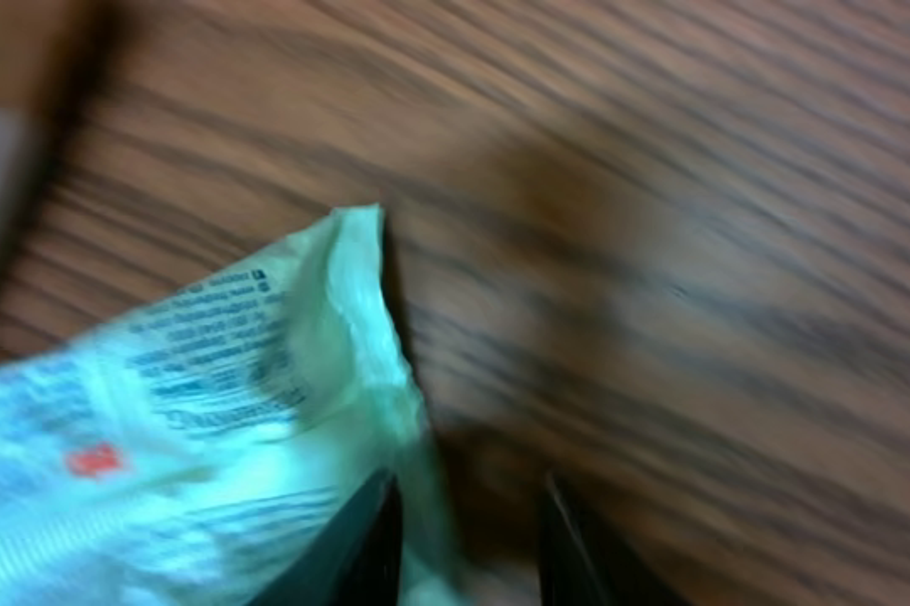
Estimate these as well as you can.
Input: How far ahead of the fingertips is the green packet, measured along the gripper's pointing direction? I need it in meters. Number only.
Output: 0.008
Input: What's the image-vertical offset of the green packet from the gripper's line in the wrist camera? I need it in meters.
Output: up by 0.004
Input: How much lateral travel brings the tool tip in line with the green packet? I need it in meters.
Output: left by 0.058
